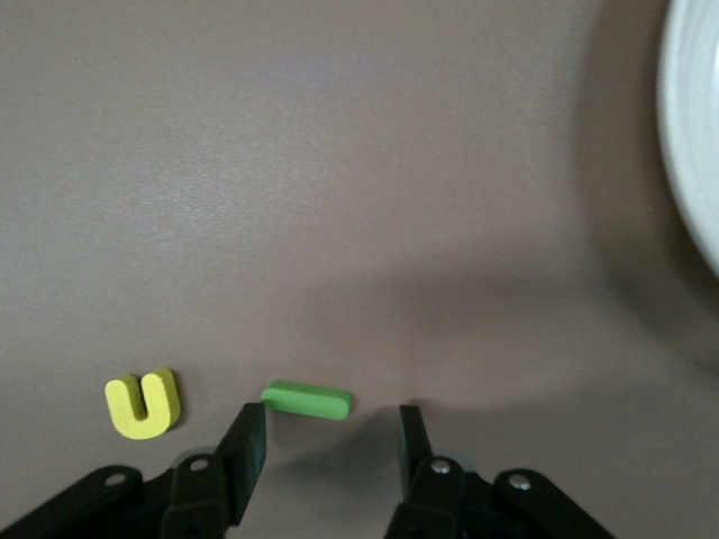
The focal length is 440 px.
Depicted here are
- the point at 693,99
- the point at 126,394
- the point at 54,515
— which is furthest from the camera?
the point at 126,394

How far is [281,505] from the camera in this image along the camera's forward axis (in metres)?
0.167

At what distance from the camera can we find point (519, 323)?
6.13 inches

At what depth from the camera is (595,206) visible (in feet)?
0.491

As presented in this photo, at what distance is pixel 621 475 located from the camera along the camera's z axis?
0.157m

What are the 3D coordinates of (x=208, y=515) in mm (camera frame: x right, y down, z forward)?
(-31, 50, 88)

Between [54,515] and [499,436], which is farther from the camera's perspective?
[499,436]

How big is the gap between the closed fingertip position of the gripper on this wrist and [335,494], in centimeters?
2.6

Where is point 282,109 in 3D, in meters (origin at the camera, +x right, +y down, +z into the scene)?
(-0.029, -0.058, 0.156)

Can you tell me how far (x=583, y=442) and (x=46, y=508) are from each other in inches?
6.42

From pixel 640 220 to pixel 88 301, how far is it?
20.5 cm

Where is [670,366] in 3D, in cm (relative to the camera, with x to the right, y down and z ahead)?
(10.9, 3.4, 15.2)

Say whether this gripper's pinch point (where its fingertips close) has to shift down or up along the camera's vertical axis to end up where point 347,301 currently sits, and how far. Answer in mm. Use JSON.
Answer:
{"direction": "up", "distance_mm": 49}

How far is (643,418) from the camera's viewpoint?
0.508ft

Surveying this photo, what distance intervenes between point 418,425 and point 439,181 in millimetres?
83

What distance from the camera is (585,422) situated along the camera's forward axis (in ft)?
0.514

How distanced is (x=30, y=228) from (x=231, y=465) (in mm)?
124

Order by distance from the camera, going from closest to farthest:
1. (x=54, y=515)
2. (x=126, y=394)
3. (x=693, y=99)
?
(x=54, y=515) → (x=693, y=99) → (x=126, y=394)

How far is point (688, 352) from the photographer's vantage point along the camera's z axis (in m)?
0.151

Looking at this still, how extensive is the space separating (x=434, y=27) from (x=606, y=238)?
0.311ft

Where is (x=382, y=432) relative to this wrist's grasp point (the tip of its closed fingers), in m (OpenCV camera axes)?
(0.018, 0.001, -0.001)

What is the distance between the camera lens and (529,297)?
0.507 ft

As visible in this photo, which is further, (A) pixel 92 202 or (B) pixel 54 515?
(A) pixel 92 202

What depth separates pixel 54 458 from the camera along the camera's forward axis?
0.566 ft

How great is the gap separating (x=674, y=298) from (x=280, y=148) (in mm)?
149

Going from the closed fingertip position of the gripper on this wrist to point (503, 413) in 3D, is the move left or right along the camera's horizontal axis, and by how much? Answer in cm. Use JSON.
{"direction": "right", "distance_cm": 6.3}

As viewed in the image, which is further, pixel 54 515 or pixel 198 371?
pixel 198 371
